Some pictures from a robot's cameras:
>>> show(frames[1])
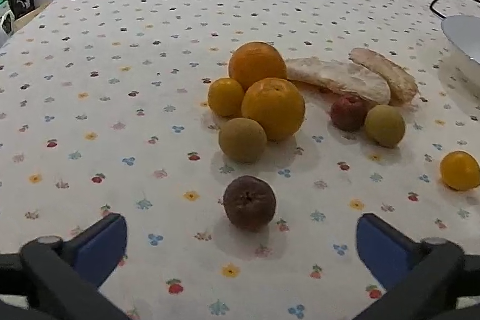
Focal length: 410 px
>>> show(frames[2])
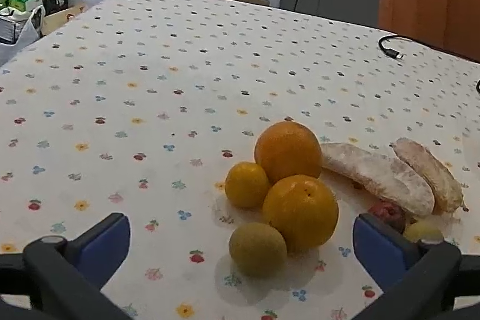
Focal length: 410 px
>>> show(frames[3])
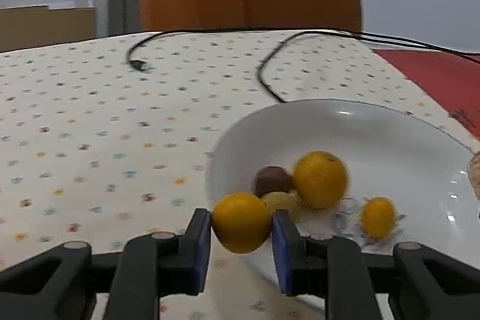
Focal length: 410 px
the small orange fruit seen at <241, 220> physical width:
2 cm
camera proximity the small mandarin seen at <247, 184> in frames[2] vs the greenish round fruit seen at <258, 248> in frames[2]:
the greenish round fruit
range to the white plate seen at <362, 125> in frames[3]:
32 cm
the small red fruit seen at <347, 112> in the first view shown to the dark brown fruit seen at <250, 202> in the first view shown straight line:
11 cm
